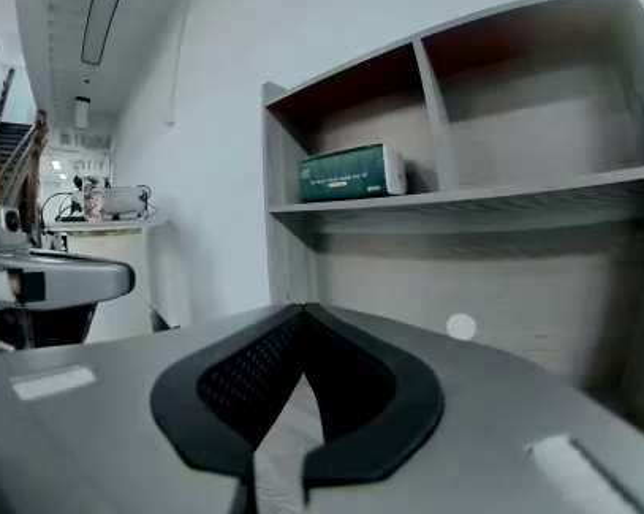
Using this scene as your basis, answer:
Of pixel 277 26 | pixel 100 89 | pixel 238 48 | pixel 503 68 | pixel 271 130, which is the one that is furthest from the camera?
pixel 100 89

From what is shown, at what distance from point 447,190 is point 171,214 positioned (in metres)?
1.30

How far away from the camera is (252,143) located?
0.64 metres

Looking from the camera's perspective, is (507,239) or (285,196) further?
(285,196)

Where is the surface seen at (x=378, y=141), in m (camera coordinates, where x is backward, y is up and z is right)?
(-0.410, 0.214, 0.112)

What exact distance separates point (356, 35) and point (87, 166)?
214.11 inches

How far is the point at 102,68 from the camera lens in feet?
5.07

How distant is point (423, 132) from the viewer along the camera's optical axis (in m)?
0.36

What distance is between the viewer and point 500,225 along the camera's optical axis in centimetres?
31.8

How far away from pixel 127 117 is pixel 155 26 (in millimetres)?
1224

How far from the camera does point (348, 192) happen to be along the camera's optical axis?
34.3cm

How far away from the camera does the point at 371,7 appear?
33.0 cm

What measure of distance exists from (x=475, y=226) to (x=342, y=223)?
248 millimetres

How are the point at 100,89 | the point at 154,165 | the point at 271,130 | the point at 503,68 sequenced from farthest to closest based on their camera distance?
1. the point at 100,89
2. the point at 154,165
3. the point at 271,130
4. the point at 503,68

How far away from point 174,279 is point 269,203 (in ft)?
3.54

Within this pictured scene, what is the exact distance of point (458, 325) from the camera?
0.39m

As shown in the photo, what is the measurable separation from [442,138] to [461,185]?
0.14 m

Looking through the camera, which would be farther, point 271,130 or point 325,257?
point 325,257

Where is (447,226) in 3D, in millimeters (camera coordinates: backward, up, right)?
(-368, 41, 204)

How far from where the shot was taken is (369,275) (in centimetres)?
47.9

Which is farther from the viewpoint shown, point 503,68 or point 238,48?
point 238,48

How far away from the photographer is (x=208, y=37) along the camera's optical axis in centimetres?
73.6

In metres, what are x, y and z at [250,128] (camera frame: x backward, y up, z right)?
(-0.632, 0.382, -0.219)
